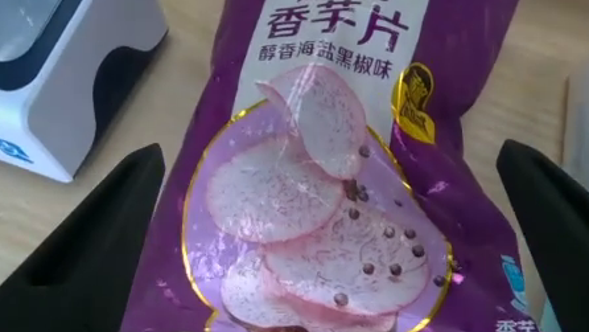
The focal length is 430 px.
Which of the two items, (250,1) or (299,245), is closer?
(299,245)

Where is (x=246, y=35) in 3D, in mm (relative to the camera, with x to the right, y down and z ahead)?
(-19, -52, 175)

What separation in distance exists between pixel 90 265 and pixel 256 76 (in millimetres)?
99

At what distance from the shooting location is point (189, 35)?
270 mm

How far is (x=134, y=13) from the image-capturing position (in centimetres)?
23.0

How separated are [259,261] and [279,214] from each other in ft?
0.056

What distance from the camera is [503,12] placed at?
0.652 feet

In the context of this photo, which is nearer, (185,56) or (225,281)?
(225,281)

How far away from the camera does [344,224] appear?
0.470 ft

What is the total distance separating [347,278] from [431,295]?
2.8 centimetres

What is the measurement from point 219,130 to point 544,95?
0.197 meters

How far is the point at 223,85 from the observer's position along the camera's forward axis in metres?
0.168

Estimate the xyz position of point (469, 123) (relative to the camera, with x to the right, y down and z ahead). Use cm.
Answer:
(9.9, -2.4, 24.2)

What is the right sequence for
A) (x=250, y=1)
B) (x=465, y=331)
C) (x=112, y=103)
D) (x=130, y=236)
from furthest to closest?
(x=112, y=103) → (x=250, y=1) → (x=465, y=331) → (x=130, y=236)

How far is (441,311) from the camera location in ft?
0.459

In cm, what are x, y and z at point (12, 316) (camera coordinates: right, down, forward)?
(-4.5, 2.4, 7.0)

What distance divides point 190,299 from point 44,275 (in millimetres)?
83

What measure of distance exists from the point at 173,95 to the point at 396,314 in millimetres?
174

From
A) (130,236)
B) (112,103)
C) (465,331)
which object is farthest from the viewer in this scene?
(112,103)

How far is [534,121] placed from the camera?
0.797 feet

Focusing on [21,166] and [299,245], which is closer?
[299,245]

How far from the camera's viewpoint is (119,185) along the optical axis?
0.102m

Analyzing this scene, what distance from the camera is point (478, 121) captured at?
243 millimetres
